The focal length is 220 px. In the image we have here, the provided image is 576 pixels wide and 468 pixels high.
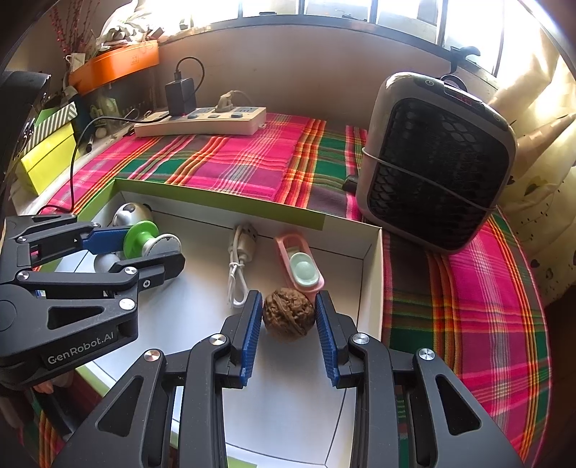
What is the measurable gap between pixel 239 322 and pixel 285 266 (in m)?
0.050

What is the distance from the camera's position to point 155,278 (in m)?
0.109

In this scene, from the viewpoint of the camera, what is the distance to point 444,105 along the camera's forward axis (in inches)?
3.56

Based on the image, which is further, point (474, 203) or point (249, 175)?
point (249, 175)

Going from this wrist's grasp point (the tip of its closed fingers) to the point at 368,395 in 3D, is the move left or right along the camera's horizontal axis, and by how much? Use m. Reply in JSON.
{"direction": "right", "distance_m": 0.023}

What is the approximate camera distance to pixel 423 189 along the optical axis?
131 mm

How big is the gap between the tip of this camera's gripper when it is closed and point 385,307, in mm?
67

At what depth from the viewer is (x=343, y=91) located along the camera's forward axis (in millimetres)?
349

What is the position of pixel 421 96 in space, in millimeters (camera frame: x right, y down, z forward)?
(83, -89, 95)

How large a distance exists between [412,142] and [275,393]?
172mm

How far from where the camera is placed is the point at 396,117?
0.371ft

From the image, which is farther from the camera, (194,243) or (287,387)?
(194,243)

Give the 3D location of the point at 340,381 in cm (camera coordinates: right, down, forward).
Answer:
(1.9, 4.9, 6.5)

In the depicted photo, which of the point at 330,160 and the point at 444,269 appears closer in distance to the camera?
the point at 444,269

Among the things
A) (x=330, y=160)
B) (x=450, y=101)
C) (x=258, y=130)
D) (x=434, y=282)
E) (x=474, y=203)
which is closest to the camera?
(x=450, y=101)

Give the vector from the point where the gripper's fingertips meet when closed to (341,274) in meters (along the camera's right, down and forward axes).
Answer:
(0.037, -0.014, 0.018)

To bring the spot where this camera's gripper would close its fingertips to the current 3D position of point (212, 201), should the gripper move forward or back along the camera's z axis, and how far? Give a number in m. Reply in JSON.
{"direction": "forward", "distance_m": 0.023}

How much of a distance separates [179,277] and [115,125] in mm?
507

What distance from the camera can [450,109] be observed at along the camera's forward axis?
89mm

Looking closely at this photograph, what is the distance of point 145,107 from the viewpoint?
418 mm

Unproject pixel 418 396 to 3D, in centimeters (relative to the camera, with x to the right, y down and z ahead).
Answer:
(4.4, 5.2, 5.0)

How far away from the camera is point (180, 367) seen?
6.3 cm

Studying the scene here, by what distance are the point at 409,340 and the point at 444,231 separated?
3.37 inches

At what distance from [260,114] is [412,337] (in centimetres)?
34.3

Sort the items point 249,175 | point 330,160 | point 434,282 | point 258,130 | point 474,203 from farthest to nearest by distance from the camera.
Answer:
1. point 258,130
2. point 330,160
3. point 249,175
4. point 434,282
5. point 474,203

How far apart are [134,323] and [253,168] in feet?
0.656

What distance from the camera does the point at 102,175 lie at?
0.235 metres
